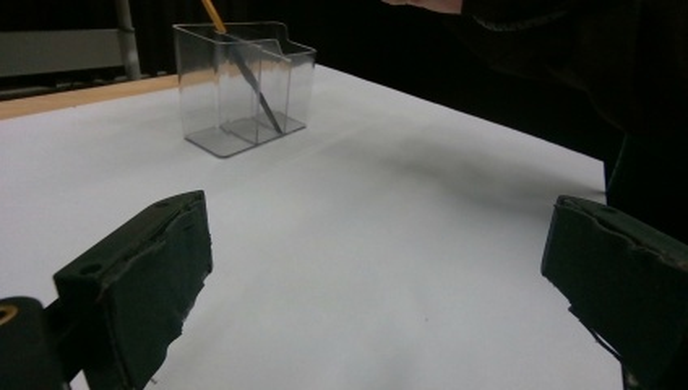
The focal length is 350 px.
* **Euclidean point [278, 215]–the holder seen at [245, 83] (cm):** 12.4
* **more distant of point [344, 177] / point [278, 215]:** point [344, 177]
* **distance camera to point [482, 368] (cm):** 18.9
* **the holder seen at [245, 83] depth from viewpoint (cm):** 30.7
